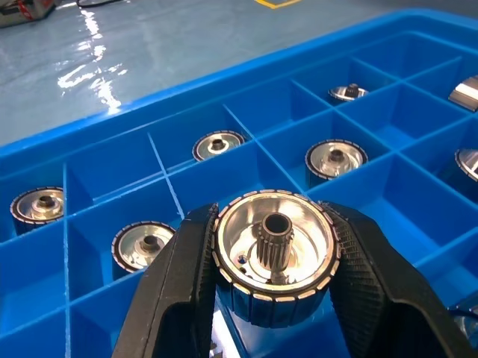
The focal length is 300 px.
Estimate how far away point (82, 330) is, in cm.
12.0
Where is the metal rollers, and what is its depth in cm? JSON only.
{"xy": [273, 257], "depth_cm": 7.8}
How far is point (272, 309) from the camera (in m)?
0.08
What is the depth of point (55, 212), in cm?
17.2
